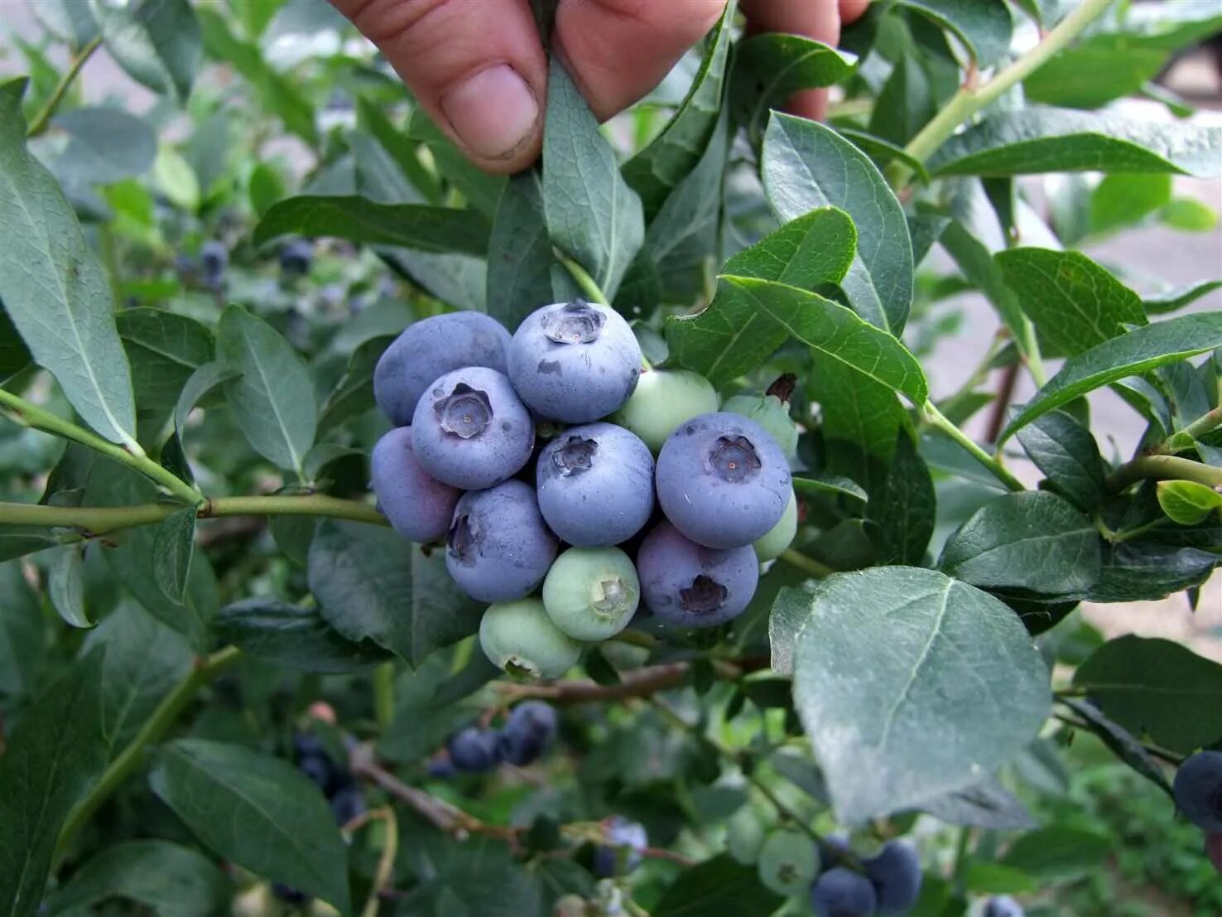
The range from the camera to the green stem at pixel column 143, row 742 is 260 mm.
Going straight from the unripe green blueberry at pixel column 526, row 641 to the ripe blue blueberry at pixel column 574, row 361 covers 34 mm.
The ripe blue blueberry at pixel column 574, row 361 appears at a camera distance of 173 mm.
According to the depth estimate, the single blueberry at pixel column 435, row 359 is 190 mm from the camera.
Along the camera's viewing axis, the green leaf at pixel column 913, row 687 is 154 mm out.
